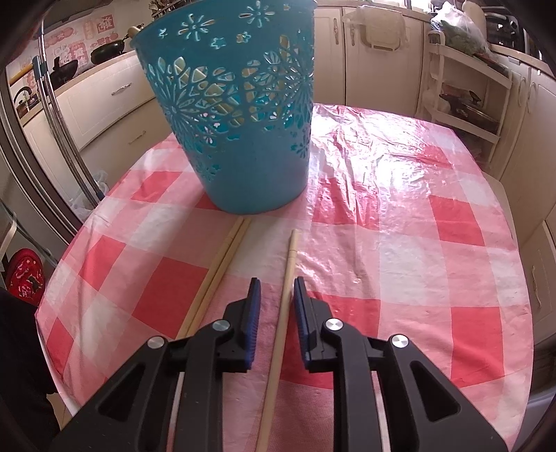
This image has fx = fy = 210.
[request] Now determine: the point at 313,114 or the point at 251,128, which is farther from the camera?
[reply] the point at 313,114
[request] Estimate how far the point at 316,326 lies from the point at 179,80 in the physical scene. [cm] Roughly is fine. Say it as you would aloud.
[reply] fourteen centimetres
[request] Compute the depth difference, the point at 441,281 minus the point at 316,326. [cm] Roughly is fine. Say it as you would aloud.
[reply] three centimetres
